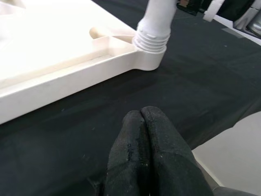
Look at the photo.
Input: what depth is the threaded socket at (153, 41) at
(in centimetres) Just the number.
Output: 24.1
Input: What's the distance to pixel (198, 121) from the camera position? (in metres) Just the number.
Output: 0.243
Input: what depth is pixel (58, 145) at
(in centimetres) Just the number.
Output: 18.0
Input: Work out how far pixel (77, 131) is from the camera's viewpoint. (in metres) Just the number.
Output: 0.194
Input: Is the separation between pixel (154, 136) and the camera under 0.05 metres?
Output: No
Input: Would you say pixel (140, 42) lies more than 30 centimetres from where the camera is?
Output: No
